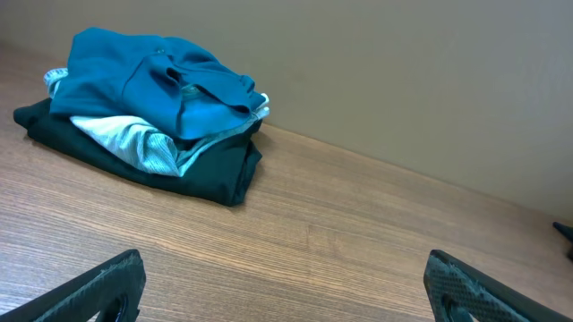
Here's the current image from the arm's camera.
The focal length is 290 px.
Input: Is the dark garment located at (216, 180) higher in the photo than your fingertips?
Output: Yes.
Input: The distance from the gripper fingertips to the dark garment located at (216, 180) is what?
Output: 271 mm.
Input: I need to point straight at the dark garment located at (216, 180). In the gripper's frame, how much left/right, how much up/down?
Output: 86 mm to the left; 103 mm down.
